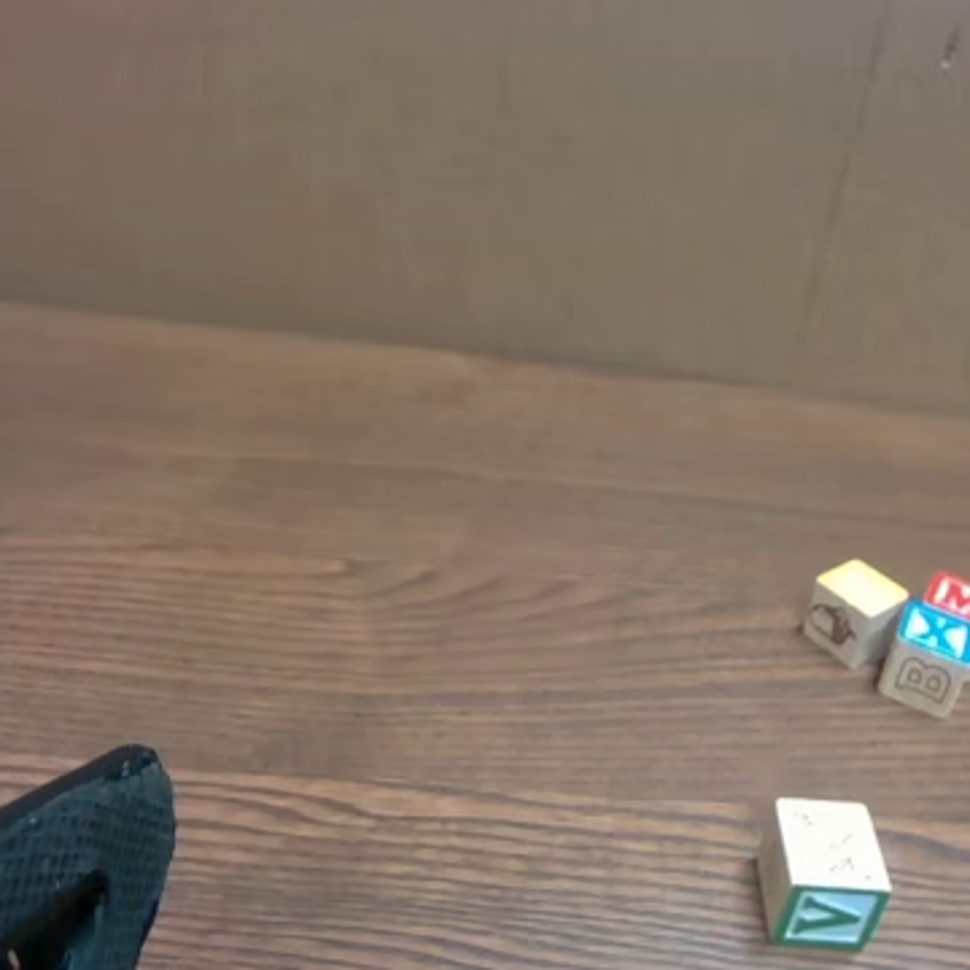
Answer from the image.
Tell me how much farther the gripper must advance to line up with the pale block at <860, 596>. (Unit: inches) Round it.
9 inches

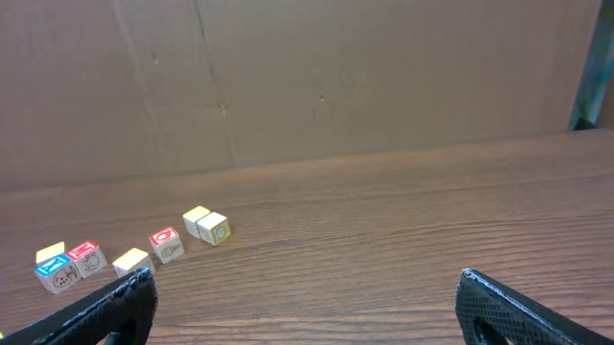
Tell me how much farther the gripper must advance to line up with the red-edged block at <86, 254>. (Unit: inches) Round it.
9 inches

